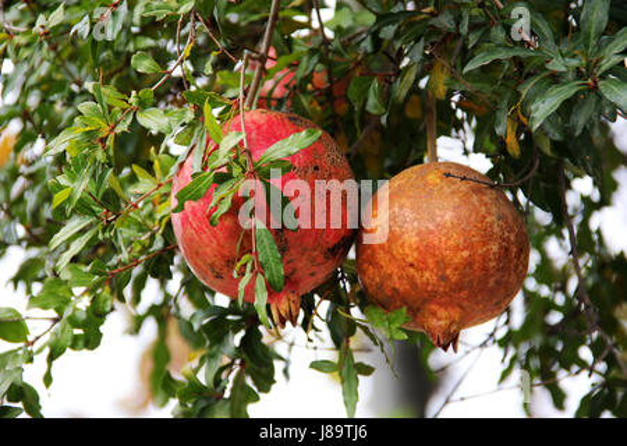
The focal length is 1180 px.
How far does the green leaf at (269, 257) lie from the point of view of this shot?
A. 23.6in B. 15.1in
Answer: A
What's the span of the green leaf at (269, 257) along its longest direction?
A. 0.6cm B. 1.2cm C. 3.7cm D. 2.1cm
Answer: C
